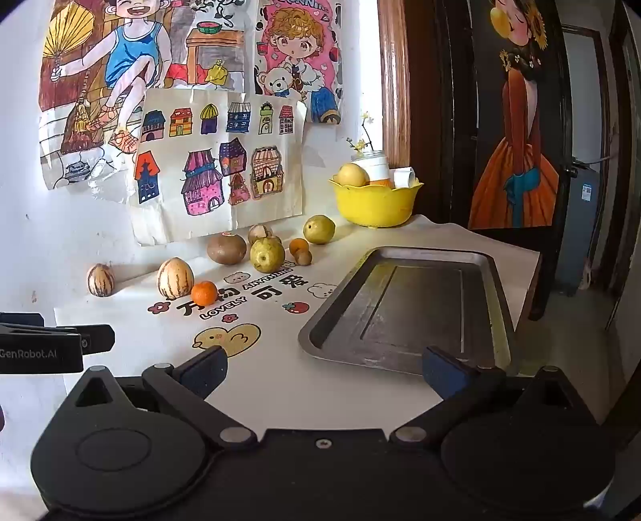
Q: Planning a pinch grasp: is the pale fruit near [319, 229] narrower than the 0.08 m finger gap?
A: yes
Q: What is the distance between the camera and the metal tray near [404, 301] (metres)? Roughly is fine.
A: approximately 0.35 m
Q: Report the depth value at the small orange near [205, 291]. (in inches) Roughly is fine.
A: approximately 13 in
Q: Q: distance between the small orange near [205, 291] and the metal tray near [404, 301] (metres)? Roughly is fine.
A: approximately 0.24 m
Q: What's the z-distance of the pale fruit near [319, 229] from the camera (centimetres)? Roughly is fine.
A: approximately 52 cm
